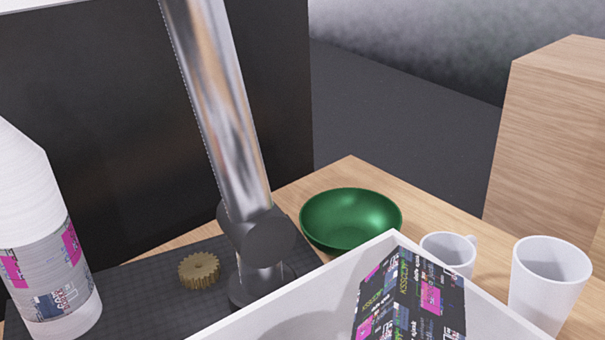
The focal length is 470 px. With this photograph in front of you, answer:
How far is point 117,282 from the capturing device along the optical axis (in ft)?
2.20

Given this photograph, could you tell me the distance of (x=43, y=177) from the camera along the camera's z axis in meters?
0.50

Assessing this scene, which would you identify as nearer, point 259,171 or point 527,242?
point 259,171

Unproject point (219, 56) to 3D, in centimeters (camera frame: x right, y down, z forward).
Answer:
(-7.4, -10.1, 42.1)

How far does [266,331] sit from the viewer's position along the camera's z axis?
484mm

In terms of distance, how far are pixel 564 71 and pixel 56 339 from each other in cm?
163.6

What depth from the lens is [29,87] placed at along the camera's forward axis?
65.3 centimetres

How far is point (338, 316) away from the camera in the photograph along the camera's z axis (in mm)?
552

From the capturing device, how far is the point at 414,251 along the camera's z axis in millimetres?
525

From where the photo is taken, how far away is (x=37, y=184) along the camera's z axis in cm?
49.4

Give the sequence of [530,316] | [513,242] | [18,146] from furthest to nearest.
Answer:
[513,242], [530,316], [18,146]

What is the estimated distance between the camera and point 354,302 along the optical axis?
1.834ft

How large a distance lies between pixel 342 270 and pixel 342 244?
195 mm

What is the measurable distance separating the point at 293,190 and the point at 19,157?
1.522ft

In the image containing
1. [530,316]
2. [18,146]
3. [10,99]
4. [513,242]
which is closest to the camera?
[18,146]

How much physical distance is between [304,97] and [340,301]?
21.53 inches

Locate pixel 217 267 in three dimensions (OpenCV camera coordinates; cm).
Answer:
(-11.9, 13.6, 65.8)

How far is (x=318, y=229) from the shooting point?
0.73 meters

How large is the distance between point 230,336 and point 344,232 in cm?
31.8

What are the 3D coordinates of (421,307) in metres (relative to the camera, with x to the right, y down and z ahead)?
(0.098, 0.113, 0.389)

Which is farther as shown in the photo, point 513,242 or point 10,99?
point 513,242

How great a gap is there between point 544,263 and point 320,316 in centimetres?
26.9
